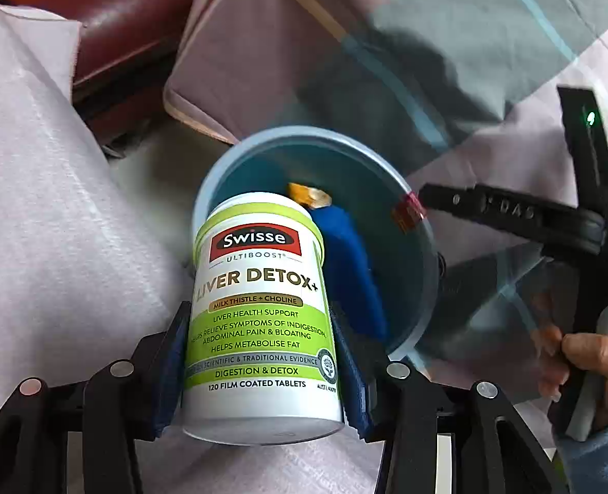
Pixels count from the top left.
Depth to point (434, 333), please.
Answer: 41.5 centimeters
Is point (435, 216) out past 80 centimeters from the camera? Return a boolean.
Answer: false
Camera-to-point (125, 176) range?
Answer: 63.2 centimeters
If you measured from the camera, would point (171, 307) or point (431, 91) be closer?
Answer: point (171, 307)
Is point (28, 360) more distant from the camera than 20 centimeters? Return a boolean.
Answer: false
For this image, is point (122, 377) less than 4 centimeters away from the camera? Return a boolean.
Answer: false
